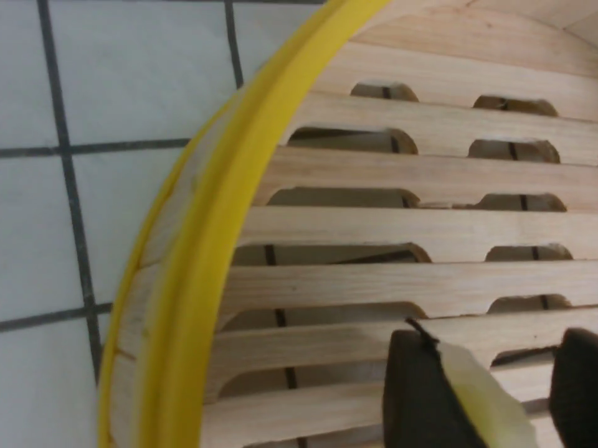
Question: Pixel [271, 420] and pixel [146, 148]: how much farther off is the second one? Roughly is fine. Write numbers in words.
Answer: three centimetres

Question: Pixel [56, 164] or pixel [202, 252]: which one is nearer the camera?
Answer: pixel [202, 252]

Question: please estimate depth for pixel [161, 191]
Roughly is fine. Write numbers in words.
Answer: fourteen centimetres

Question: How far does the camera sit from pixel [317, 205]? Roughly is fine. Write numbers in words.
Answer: fourteen centimetres

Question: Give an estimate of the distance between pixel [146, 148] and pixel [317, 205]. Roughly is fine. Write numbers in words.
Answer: five centimetres

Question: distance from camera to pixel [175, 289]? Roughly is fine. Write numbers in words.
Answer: eight centimetres

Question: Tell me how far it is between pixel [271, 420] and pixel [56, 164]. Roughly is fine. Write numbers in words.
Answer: eight centimetres

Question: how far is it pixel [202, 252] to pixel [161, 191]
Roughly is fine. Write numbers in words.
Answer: six centimetres

